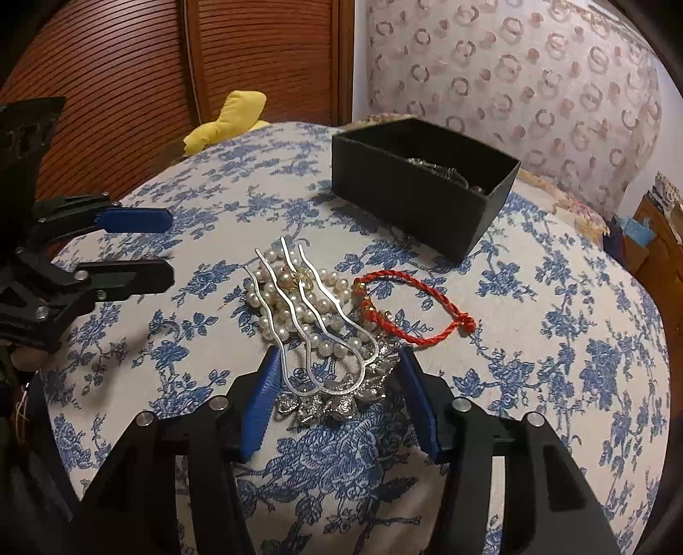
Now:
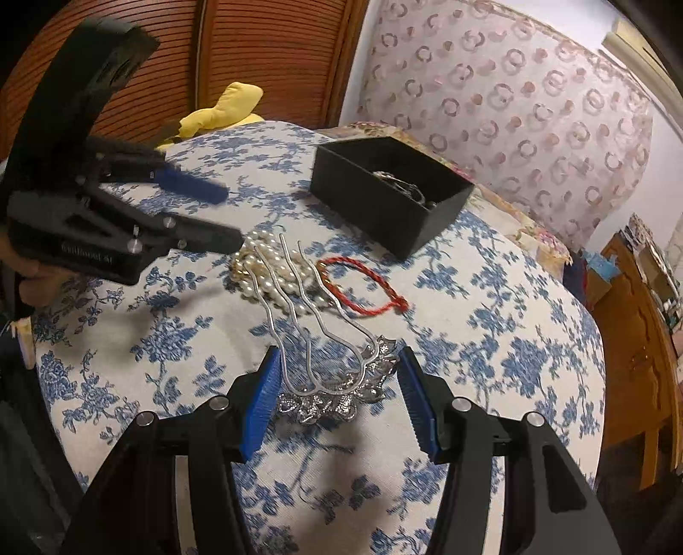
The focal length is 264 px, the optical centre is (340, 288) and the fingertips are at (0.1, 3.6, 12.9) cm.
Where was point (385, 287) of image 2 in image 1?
[443, 303]
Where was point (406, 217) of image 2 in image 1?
[454, 208]
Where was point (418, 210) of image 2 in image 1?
[470, 198]
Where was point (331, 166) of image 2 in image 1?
[352, 157]
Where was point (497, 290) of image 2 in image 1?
[564, 283]
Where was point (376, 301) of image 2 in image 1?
[435, 323]
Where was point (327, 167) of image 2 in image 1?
[347, 158]
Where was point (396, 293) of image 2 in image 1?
[457, 308]
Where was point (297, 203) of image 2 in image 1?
[320, 208]
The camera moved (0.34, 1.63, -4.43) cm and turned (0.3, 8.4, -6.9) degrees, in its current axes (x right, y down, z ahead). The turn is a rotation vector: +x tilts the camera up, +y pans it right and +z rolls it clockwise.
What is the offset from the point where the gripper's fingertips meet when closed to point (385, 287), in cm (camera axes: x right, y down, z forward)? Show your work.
Same point in image 1: (443, 303)
Lens distortion: small
Corrected for the turn = (443, 303) rotated by (-0.3, -8.4, 6.9) degrees = (398, 313)
Shift in y = 313 - 287 = 26 px
Pixels from centre = 313 - 288 = 25 px
Depth = (focal length · move down - pixels from centre · move ahead) / shift = (264 · 1.63 - 25 · (-4.43)) / 26 = (430.32 - (-110.75)) / 26 = 541.07 / 26 = 20.8 cm
Right of the camera = (x - centre x) · depth / focal length = (385 - 340) · 20.8 / 264 = 3.5 cm
Down from the camera = (y - centre y) · depth / focal length = (287 - 288) · 20.8 / 264 = -0.1 cm
From the fingertips = (right, down, depth) - fingertips = (3.5, -0.1, 20.8) - (0.1, 3.6, 12.9) = (3.4, -3.7, 7.9) cm
Would the fingertips close on that exact spot? no
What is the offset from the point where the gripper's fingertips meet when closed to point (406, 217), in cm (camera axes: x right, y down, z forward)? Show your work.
Same point in image 1: (454, 208)
Lens distortion: too large to triangulate
Depth by eye ≈ 20.0 cm
Right of the camera ≈ 5.3 cm
Down from the camera ≈ -5.6 cm
From the fingertips = (right, down, depth) - fingertips = (5.3, -5.6, 20.0) - (0.1, 3.6, 12.9) = (5.2, -9.2, 7.1) cm
Would the fingertips close on that exact spot? no
